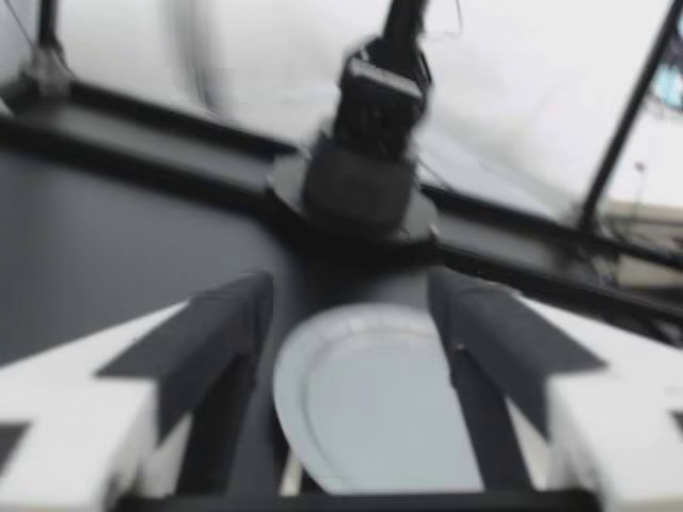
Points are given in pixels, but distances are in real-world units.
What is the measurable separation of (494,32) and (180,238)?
1.931 ft

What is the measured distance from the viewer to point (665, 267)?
0.954 meters

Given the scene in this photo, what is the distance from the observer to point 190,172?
765 mm

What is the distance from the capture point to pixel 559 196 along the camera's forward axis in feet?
3.351

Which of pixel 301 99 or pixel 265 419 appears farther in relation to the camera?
pixel 301 99

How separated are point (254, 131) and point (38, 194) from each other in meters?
0.326

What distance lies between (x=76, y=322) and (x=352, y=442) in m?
0.229

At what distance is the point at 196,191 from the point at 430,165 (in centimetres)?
41.9

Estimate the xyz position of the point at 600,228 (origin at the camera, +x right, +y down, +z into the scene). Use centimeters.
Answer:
(33.8, -3.4, 97.1)

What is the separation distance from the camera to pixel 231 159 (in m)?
0.865

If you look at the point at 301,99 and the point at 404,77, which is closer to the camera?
the point at 404,77

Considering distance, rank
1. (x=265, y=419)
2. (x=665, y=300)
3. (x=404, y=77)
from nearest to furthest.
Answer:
(x=265, y=419) < (x=404, y=77) < (x=665, y=300)

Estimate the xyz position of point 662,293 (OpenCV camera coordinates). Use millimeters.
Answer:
(387, 54, 881)

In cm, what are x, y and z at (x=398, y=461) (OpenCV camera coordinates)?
(2.5, 14.8, 48.1)

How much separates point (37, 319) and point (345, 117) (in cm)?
37.1

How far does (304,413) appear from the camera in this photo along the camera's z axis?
19.37 inches

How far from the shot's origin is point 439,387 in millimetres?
567

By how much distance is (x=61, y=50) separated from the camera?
2.947ft

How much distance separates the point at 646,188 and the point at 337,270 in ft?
2.436

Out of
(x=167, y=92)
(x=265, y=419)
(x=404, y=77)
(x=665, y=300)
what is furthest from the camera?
(x=167, y=92)

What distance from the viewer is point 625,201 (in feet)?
3.624

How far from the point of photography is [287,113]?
3.574ft

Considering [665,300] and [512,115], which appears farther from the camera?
[512,115]
